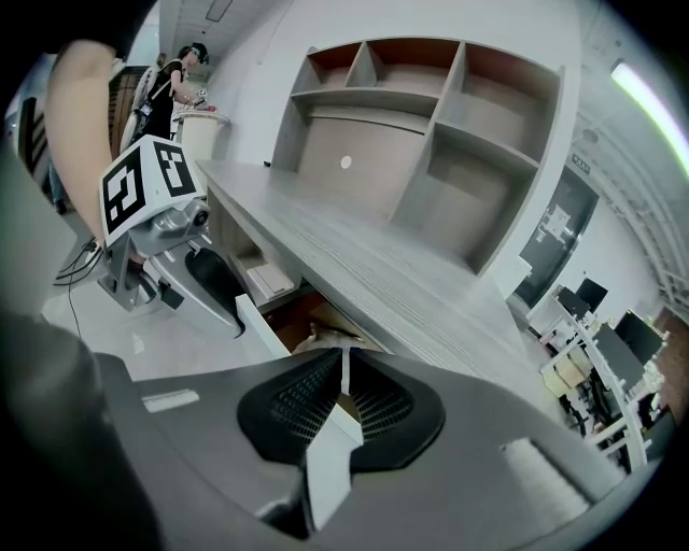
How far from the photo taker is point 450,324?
0.132m

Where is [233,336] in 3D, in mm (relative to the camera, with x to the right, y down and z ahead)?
(-104, 61, 128)

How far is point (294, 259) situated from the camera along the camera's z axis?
0.147 metres

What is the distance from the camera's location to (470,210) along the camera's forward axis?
37.1 centimetres

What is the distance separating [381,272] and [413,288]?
3.8cm

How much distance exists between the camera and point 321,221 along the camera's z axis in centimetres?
23.8

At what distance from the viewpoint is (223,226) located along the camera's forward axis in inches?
24.03

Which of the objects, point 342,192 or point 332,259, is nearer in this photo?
point 332,259

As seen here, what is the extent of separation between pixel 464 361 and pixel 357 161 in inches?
25.16

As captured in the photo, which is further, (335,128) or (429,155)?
(335,128)

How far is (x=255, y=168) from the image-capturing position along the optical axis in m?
0.530

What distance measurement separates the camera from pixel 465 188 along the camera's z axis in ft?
1.191

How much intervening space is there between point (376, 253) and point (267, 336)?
15.2 centimetres

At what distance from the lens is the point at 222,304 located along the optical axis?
128mm

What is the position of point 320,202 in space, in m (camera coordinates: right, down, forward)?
(-0.053, -0.146, 0.331)

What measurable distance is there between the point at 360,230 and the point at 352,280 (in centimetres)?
14.1

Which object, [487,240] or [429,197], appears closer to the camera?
[487,240]

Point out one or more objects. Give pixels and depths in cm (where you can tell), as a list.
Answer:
- built-in cubby shelf [432,97]
- drawer [262,327]: 12.2 cm
